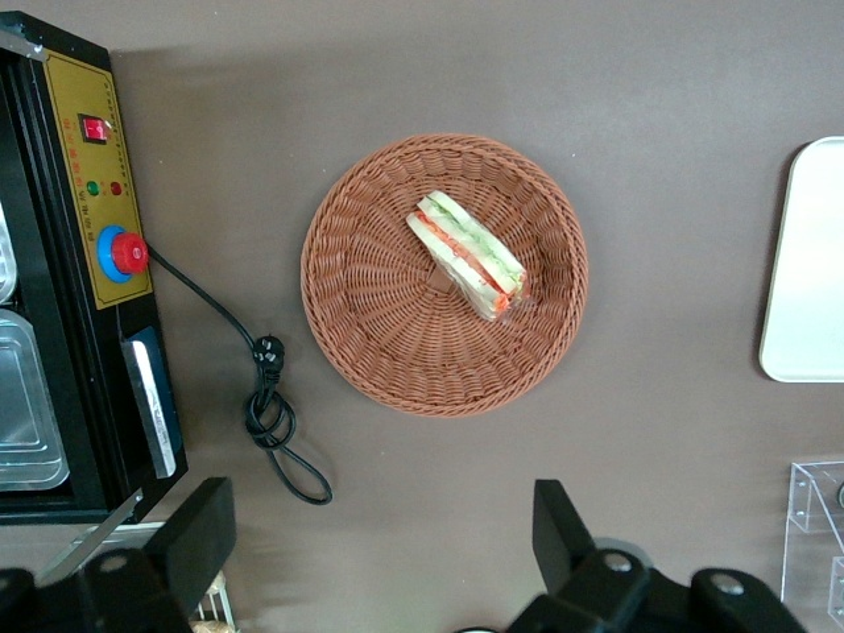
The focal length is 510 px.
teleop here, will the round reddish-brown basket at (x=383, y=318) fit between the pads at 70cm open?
yep
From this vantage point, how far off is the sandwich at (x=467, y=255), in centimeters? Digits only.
47.1
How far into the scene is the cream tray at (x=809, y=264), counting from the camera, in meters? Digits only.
0.551
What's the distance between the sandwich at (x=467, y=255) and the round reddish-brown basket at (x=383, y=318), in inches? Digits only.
5.8
